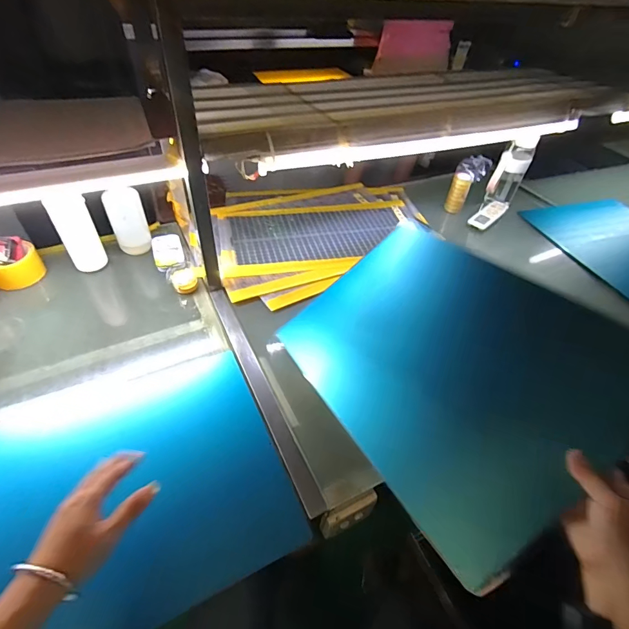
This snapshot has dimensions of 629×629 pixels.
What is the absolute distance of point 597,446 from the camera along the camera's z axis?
646 mm

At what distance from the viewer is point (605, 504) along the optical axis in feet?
1.207

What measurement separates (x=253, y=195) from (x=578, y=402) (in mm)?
951

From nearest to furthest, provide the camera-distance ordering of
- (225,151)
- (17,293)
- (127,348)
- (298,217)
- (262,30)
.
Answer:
(225,151)
(127,348)
(17,293)
(298,217)
(262,30)

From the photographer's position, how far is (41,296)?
80.6 cm

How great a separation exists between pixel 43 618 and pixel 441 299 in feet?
2.651

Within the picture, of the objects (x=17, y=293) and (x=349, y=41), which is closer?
(x=17, y=293)

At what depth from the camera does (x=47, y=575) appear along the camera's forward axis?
0.324 metres

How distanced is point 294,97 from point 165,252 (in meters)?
0.443

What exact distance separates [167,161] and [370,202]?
0.626 metres

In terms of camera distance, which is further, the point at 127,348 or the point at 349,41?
the point at 349,41

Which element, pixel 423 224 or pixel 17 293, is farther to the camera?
pixel 423 224

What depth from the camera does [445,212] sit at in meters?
1.142

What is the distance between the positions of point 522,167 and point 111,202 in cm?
105.9

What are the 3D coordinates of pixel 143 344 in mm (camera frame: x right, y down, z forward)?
(-325, 57, 709)

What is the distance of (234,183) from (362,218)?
989 mm

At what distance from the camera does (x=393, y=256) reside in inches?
30.72

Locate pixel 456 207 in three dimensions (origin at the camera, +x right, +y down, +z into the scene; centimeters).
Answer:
(41.9, -31.7, 110.2)

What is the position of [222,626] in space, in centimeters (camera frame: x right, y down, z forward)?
(-13.2, 44.7, 53.6)

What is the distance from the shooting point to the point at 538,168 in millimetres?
1318

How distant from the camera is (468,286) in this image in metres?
0.845

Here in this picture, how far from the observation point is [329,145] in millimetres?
688

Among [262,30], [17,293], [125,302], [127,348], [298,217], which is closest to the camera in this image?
[127,348]
